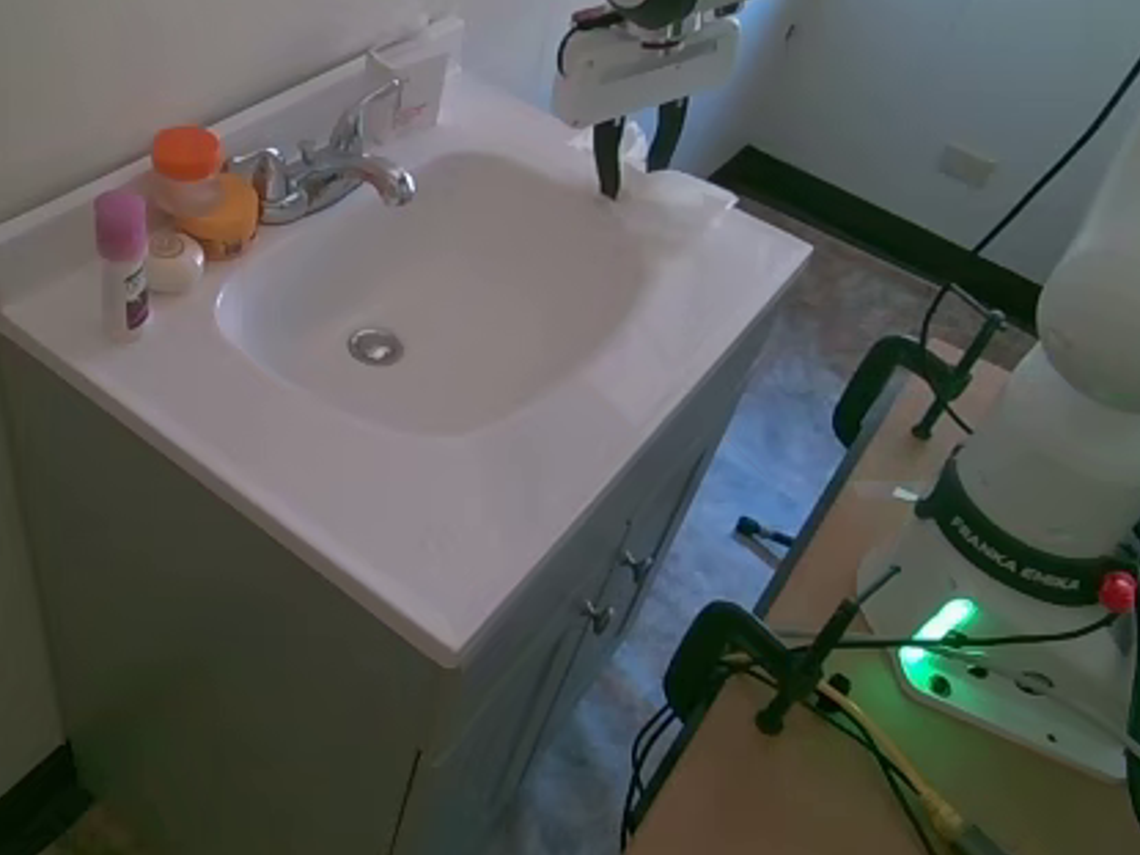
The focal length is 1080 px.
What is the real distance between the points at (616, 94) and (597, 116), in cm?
2.6
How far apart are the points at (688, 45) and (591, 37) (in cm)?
10.9
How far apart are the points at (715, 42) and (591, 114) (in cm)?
14.8
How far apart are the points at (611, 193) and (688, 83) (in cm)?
12.5
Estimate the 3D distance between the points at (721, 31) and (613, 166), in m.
0.156
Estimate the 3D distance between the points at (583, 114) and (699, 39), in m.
0.137
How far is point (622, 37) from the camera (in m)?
0.966
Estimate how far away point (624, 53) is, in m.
0.968
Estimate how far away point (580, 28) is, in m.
0.945
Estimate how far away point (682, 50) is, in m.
1.007
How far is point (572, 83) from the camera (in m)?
0.962
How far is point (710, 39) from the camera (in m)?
1.017
